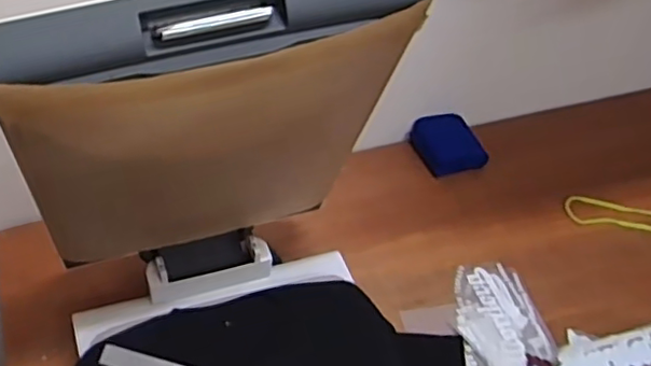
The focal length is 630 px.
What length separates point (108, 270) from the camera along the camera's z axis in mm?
960

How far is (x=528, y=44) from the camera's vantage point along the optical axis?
158.8cm

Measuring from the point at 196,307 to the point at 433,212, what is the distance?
527 millimetres

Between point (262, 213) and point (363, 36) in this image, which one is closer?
point (363, 36)

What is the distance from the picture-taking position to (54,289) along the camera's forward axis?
3.109 ft

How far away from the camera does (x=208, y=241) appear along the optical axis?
0.963 meters

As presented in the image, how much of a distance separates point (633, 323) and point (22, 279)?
101.2cm

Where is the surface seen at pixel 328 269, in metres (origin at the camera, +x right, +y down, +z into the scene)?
(-0.001, 0.134, 0.976)

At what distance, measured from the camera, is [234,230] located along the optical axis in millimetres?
989

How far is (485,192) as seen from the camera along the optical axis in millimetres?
1261

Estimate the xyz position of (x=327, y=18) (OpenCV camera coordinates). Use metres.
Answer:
(-0.004, -0.149, 0.618)

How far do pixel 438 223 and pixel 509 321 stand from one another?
0.217 m

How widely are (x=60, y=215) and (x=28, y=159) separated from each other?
127mm

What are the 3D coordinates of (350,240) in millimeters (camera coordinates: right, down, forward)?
(38, 104, 1139)

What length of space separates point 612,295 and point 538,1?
0.631 meters

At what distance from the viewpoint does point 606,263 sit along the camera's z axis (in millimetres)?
1209

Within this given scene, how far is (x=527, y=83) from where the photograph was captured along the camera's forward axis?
1687 mm

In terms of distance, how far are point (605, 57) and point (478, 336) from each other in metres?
0.887

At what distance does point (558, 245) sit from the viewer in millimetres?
1208
